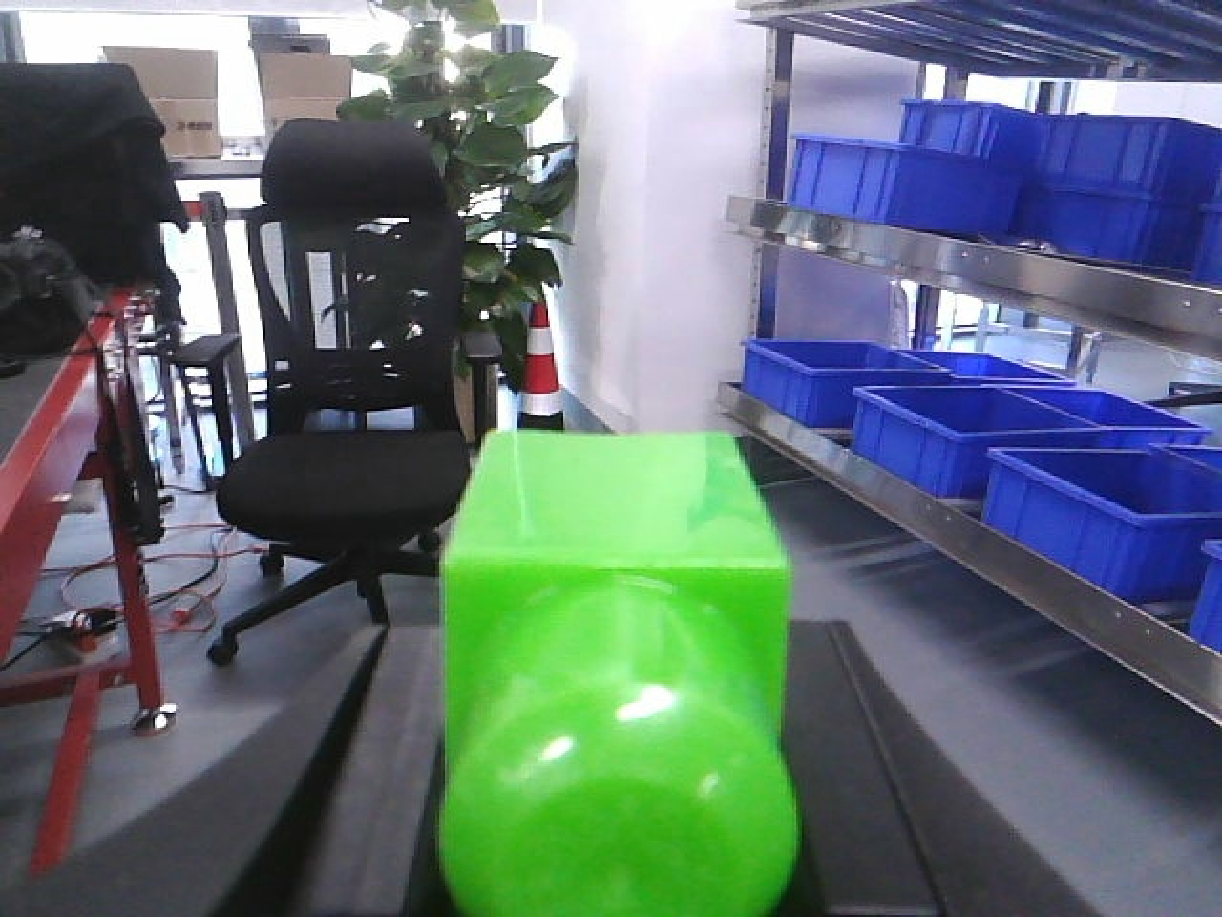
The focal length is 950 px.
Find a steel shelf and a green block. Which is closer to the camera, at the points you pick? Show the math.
Steel shelf: at (955, 258), depth ≈ 179.2 cm
Green block: at (611, 575), depth ≈ 8.5 cm
Comparison: 8.5 < 179.2
Closer to the camera: green block
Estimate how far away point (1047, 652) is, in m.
2.013
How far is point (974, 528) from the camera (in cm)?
180.5
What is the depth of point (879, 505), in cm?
204.6
